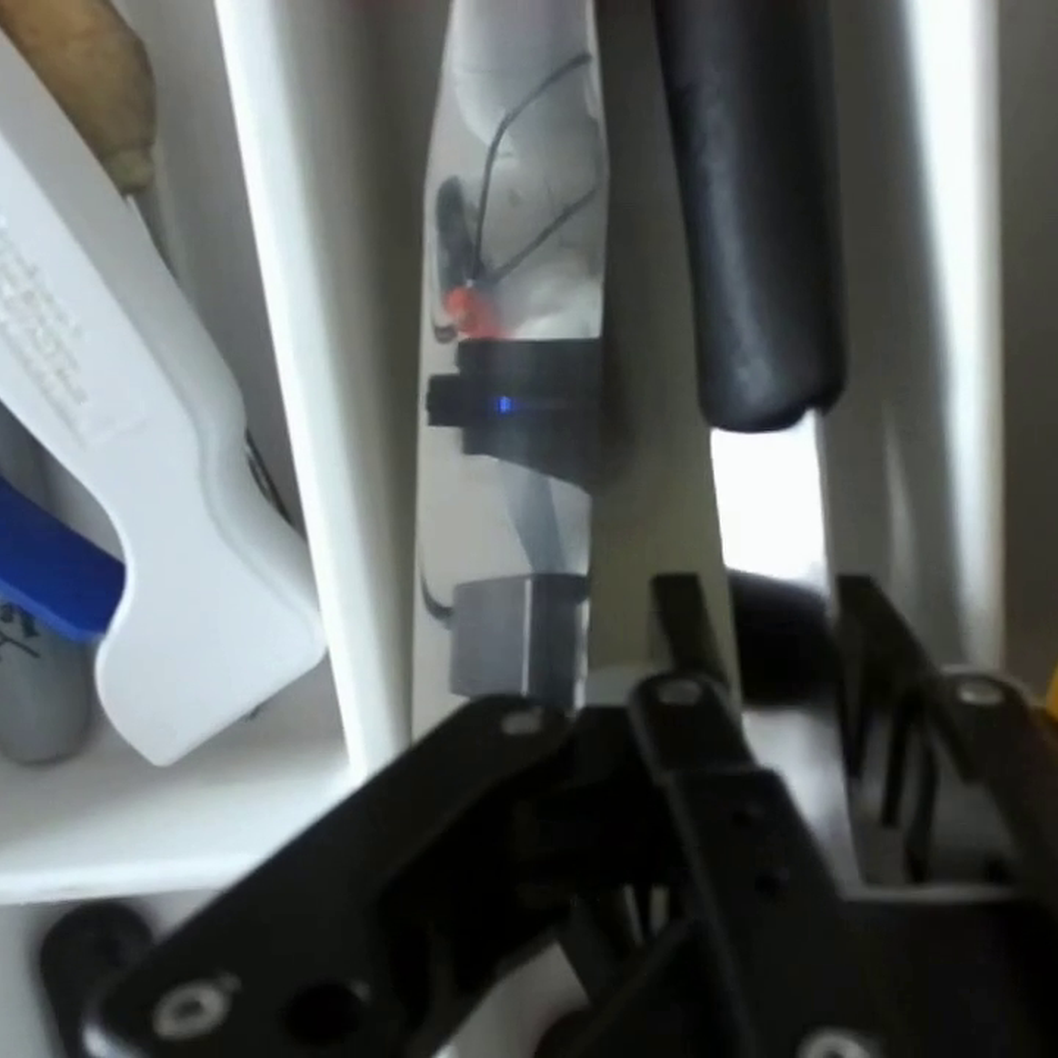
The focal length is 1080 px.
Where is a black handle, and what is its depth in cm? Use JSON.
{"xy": [745, 46], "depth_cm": 13.5}
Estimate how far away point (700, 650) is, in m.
0.140
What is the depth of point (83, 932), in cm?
22.5
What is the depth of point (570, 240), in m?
0.171
